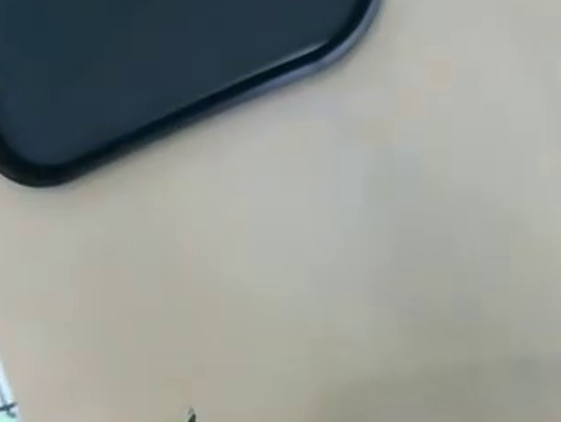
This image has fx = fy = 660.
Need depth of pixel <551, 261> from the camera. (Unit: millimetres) 329mm
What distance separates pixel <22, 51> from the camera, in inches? 15.4in
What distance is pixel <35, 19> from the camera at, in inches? 15.3in
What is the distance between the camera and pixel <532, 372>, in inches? 13.0in
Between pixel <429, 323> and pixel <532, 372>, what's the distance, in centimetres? 6.4cm
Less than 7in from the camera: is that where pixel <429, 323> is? no
